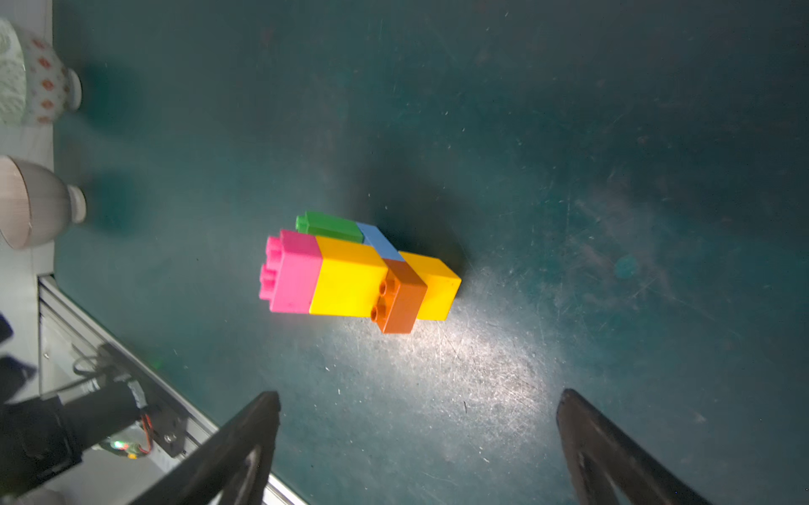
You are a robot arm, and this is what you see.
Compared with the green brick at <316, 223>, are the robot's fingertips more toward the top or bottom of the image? bottom
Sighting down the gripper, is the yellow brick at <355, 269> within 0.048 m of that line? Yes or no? yes
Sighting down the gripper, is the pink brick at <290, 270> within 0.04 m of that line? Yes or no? no
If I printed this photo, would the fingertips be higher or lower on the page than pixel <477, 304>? lower
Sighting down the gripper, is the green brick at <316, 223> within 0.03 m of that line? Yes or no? no
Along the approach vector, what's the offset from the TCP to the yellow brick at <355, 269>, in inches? 2.9 in
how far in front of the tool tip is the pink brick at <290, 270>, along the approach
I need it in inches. 2.4 in
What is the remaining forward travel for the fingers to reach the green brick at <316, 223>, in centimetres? 11.0 cm
